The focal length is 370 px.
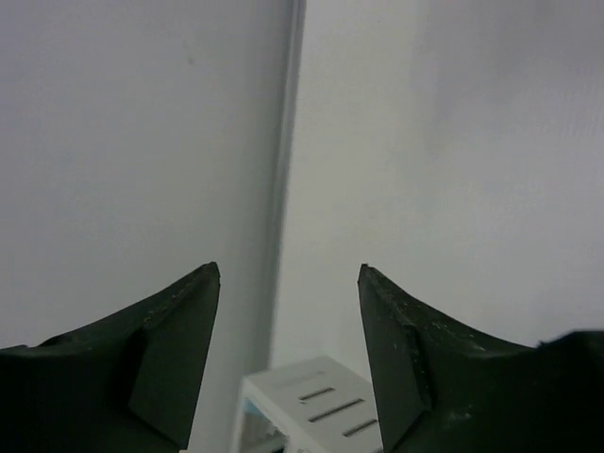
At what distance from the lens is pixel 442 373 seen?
6.4cm

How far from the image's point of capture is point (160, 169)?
50.6cm

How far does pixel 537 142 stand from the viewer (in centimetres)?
31.0

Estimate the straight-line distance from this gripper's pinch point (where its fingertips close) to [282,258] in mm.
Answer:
420

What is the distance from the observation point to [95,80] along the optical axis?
17.51 inches

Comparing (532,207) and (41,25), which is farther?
(41,25)

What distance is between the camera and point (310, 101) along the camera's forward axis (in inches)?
20.78

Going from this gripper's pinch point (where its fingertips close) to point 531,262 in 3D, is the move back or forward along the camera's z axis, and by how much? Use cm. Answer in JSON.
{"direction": "forward", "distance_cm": 16.1}

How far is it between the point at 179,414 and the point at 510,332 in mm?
308

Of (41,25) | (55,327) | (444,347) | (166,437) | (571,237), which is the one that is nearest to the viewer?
(444,347)

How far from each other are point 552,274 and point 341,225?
24.0cm

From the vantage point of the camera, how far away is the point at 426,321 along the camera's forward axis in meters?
0.089

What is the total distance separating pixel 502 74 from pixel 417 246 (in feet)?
0.595

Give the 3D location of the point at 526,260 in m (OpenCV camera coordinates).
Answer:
(0.189, 0.028, 0.314)

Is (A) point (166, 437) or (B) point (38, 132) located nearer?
(A) point (166, 437)

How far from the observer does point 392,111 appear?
1.389 feet

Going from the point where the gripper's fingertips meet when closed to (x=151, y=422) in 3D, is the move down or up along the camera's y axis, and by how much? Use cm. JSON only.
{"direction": "down", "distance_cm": 2.7}

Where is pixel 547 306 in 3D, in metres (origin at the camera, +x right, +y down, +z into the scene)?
(0.199, 0.065, 0.300)

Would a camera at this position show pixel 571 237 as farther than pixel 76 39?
No

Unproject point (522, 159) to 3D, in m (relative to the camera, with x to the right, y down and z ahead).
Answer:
(0.188, -0.058, 0.319)

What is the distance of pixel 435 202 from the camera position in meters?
0.379

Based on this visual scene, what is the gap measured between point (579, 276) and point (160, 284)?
487 millimetres

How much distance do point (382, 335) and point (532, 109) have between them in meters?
0.298

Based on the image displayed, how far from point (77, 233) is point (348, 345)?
364 millimetres

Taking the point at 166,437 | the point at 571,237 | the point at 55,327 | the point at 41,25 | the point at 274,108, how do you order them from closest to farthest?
1. the point at 166,437
2. the point at 571,237
3. the point at 41,25
4. the point at 55,327
5. the point at 274,108

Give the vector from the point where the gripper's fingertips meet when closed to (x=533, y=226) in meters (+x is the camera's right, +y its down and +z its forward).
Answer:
(0.200, -0.019, 0.161)

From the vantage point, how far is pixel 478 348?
0.066m
